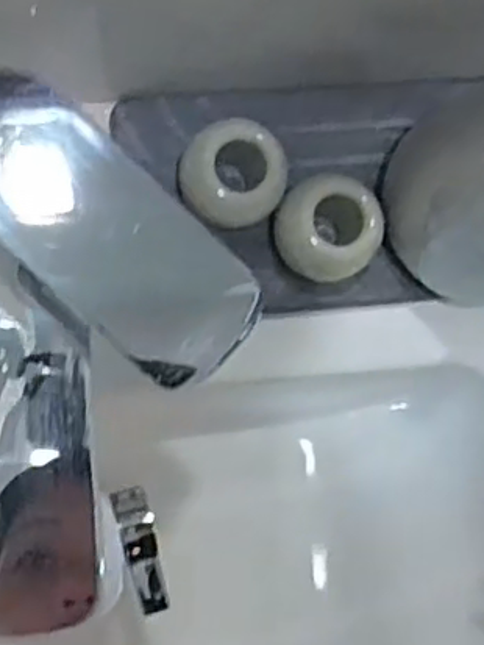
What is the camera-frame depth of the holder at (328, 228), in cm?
38.4
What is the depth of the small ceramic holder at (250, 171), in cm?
37.7
